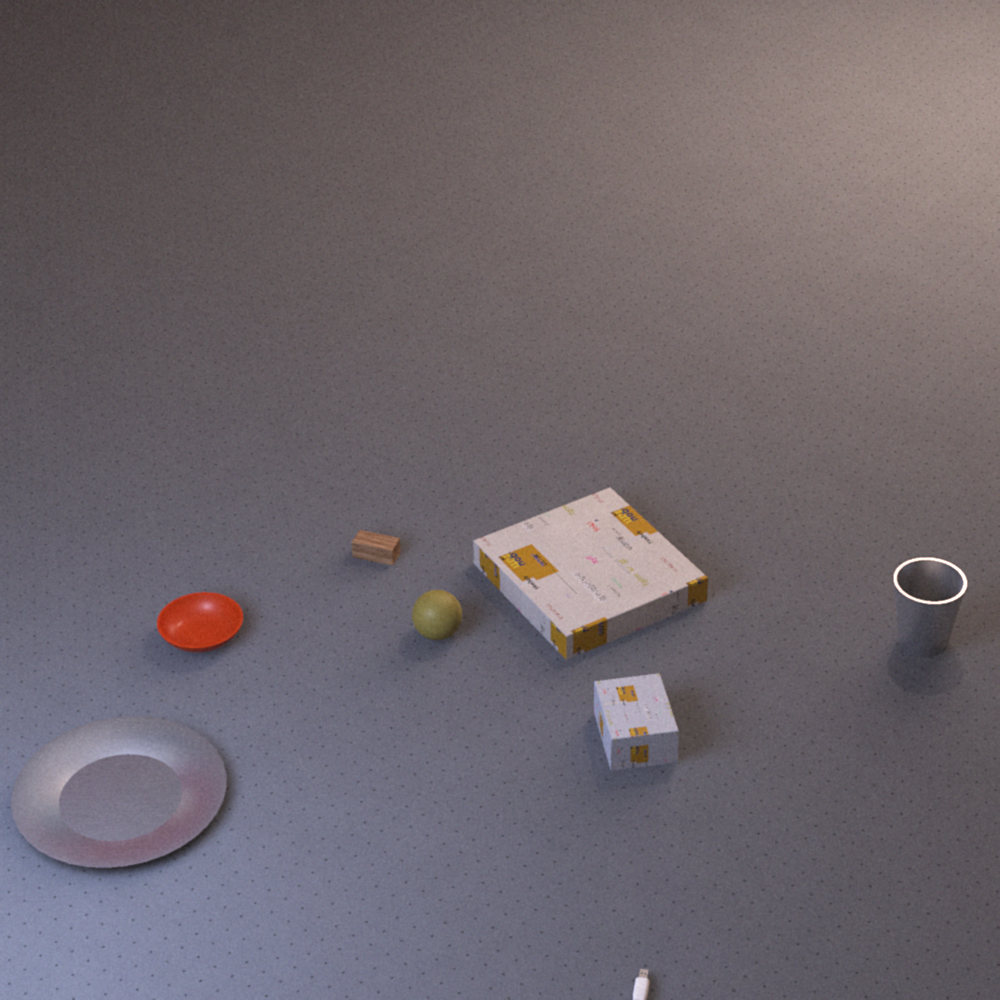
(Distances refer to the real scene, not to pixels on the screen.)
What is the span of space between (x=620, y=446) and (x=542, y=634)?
1.253 ft

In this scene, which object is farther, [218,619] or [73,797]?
[218,619]

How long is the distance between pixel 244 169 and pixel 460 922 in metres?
1.577

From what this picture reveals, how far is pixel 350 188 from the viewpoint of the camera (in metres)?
3.535

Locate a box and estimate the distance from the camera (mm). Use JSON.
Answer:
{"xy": [589, 572], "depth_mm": 2742}

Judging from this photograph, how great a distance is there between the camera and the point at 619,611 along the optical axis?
105.70 inches

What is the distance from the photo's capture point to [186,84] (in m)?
3.812

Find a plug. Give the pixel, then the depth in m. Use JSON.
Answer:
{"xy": [641, 986], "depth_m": 2.278}

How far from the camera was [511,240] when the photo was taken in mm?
3406

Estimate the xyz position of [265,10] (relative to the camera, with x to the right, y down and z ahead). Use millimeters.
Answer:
(-402, -839, 4023)

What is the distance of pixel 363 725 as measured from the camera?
2595mm

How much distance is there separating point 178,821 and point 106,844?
78 mm

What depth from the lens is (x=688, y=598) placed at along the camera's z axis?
2732mm

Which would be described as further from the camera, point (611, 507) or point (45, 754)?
point (611, 507)

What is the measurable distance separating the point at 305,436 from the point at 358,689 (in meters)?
0.496

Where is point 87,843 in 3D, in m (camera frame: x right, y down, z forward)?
(-0.430, 0.358, 2.448)

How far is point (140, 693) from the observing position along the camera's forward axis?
2643mm

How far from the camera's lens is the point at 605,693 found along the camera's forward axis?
8.395 feet

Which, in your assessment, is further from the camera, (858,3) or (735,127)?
(858,3)
